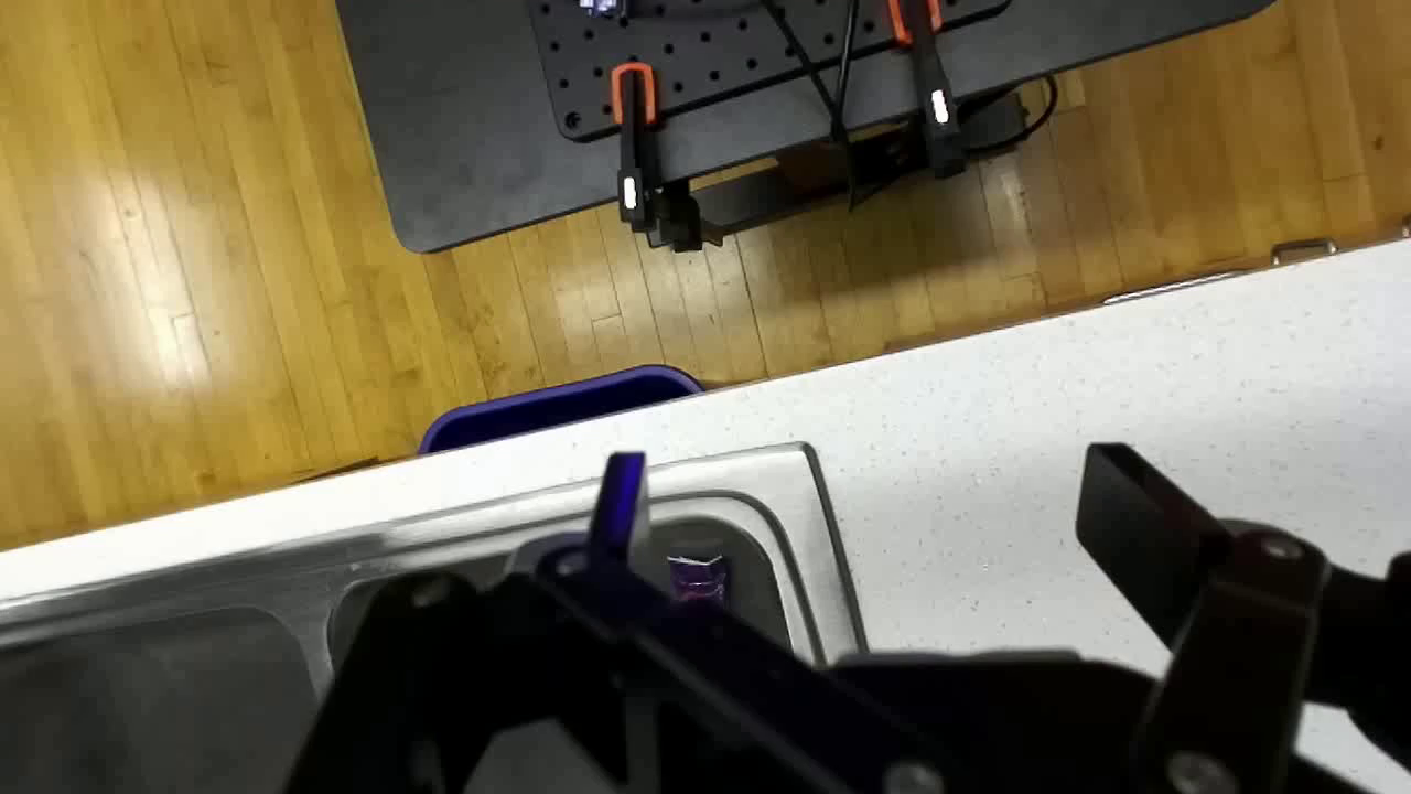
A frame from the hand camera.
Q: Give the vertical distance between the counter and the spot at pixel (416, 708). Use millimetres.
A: 448 mm
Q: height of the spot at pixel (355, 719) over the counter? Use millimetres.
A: 450 mm
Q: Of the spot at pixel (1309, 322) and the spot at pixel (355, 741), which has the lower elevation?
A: the spot at pixel (1309, 322)
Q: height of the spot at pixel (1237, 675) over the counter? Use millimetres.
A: 435 mm
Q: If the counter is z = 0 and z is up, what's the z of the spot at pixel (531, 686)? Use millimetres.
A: 422 mm
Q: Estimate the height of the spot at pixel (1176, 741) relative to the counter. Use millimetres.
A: 445 mm
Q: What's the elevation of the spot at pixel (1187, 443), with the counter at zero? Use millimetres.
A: 0 mm
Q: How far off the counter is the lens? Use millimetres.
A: 524 mm
